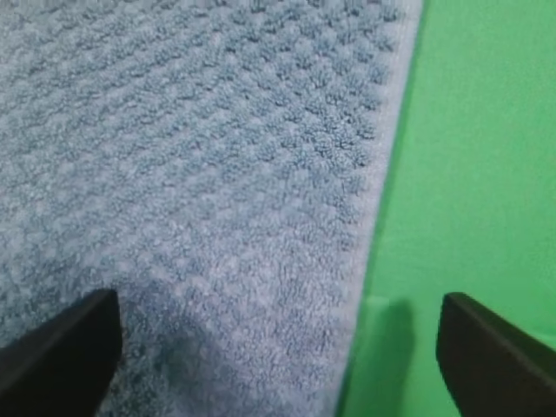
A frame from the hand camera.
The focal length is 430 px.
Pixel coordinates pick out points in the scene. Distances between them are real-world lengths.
Q1. How far does pixel 448,324 sit from pixel 360,176?
A1. Approximately 5.0 centimeters

Q2. Tell me if the towel located at 201,174 is beyond 20 centimeters from the camera. It may not be in the frame, in which case answer NOT_FOUND.
A2. No

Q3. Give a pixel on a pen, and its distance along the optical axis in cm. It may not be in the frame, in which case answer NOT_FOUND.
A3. NOT_FOUND

